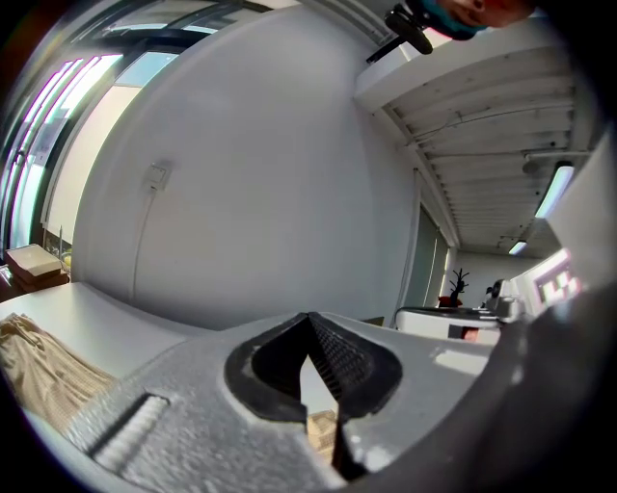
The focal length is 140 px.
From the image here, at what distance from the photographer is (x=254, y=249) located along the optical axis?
22.80 inches

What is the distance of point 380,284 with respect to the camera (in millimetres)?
1061

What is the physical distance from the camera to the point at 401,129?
1.005 metres

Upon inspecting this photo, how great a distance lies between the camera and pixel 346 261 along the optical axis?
84.3 centimetres

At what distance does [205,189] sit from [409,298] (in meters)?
2.472

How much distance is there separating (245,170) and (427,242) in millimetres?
2744

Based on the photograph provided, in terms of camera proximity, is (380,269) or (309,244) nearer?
(309,244)

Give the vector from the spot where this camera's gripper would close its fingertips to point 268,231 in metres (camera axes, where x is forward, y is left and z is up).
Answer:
(0.496, 0.175, 0.104)

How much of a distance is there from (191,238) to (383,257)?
118.6 cm

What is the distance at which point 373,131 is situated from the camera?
3.107 ft

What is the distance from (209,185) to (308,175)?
0.452m

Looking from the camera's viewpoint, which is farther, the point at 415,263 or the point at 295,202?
the point at 415,263

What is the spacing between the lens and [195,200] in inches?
18.10

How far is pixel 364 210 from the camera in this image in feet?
2.966

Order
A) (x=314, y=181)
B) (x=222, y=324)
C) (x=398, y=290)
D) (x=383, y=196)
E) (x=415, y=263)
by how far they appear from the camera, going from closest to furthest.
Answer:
1. (x=222, y=324)
2. (x=314, y=181)
3. (x=383, y=196)
4. (x=398, y=290)
5. (x=415, y=263)

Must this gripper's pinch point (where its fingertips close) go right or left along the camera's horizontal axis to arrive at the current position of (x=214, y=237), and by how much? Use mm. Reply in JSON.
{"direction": "left", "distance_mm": 365}

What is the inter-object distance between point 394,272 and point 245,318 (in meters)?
1.223

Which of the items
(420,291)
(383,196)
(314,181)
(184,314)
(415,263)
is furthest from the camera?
(420,291)

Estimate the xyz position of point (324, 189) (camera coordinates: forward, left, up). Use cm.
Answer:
(73.5, -8.8, 28.6)

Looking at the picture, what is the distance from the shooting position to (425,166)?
4.294 feet

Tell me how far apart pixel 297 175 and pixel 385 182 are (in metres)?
0.774

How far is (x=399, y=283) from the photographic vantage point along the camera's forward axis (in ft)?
4.133

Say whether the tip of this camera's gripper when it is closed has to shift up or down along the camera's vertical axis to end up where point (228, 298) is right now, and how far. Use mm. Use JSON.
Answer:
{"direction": "down", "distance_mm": 174}

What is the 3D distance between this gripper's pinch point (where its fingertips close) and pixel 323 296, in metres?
0.705

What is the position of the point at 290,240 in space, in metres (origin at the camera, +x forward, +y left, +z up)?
(0.658, 0.078, 0.014)

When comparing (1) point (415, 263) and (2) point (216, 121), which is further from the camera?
(1) point (415, 263)

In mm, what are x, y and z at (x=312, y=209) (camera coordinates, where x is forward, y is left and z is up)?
(707, -25, 168)
